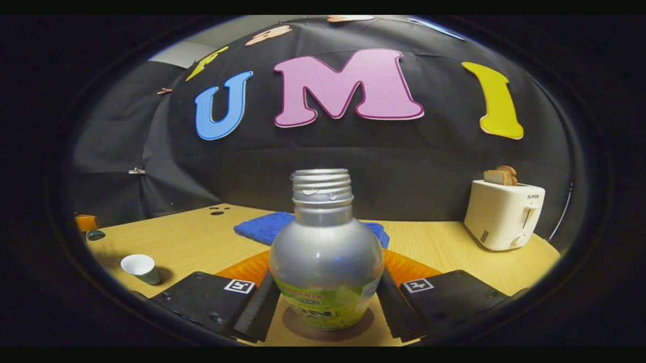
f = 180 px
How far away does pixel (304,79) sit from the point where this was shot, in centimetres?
Somewhere near 42.1 centimetres.
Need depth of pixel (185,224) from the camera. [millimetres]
Depth: 418 millimetres.
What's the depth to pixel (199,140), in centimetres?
Somewhere near 63.1 centimetres.
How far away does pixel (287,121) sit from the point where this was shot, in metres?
0.467 metres, roughly.
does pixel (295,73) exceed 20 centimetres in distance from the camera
yes
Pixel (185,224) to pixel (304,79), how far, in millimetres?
It comes to 603 millimetres.
